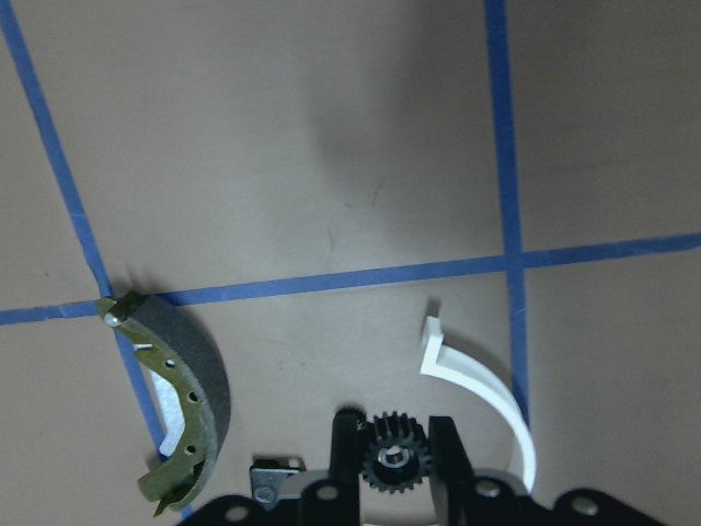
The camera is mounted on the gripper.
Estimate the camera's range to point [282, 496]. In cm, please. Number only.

10.8

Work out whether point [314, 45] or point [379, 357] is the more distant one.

point [379, 357]

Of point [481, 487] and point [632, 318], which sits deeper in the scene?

point [632, 318]

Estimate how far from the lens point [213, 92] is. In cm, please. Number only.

26.1

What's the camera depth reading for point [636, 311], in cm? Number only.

29.5

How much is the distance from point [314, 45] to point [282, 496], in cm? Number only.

21.3

